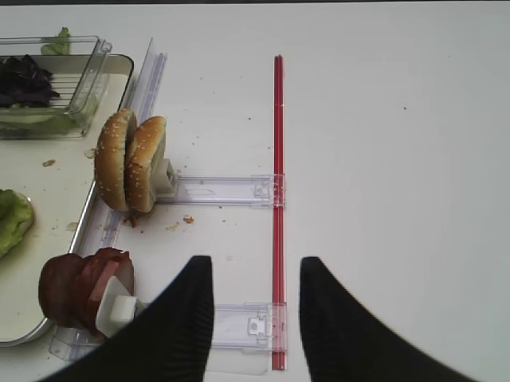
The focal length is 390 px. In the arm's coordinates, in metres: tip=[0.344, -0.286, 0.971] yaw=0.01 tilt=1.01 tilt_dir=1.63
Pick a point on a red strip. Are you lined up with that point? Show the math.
Red strip: at (277, 159)
Where the gripper would land if it went straight down: (274, 379)
Gap right in the image ≈ 0.009 m
Gap up in the image ≈ 0.214 m
Image right, in the arm's axes = (cos(yaw), sin(yaw)) = (cos(0.01), sin(0.01)) = (1.000, 0.010)
Image up, in the arm's axes = (-sin(yaw), cos(yaw)) = (-0.010, 1.000)
Move = gap right · image right + gap up · image up = 0.009 · (1.000, 0.010) + 0.214 · (-0.010, 1.000) = (0.007, 0.214) m
Goal = tip + move = (0.344, -0.286) + (0.007, 0.214) = (0.351, -0.072) m
Distance to move = √(0.007² + 0.214²) = 0.214 m
Lined up (within 0.02 m)? 0.214 ≥ 0.02, so no
